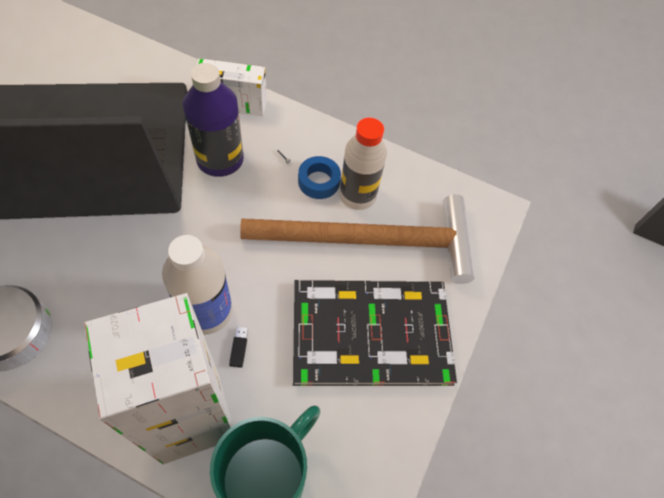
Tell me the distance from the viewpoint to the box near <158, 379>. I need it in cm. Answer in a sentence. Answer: Its depth is about 36.8 cm.
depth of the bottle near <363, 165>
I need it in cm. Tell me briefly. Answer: Approximately 61.4 cm.
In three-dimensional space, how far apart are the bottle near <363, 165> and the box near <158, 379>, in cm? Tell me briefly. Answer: Estimated: 34.0 cm.
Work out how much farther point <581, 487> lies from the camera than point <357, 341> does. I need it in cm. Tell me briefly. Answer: 79.6 cm.
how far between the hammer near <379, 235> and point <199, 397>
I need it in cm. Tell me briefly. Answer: approx 32.2 cm
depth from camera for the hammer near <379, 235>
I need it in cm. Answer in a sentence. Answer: That's 64.8 cm.
